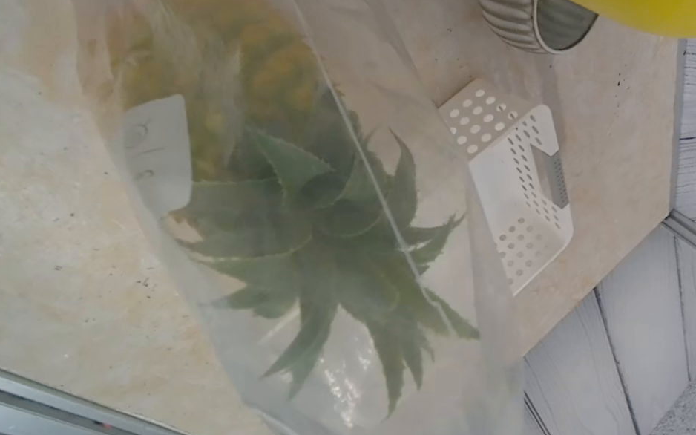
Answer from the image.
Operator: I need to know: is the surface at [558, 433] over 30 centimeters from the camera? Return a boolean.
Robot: True
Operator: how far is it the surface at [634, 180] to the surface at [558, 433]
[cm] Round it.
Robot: Approx. 42 centimeters.
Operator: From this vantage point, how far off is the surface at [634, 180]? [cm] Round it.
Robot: Approx. 71 centimeters.
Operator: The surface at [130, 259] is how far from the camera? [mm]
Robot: Approx. 408 millimeters.
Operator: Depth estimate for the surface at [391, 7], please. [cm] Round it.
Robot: Approx. 38 centimeters.
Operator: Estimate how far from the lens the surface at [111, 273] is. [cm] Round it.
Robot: Approx. 41 centimeters.
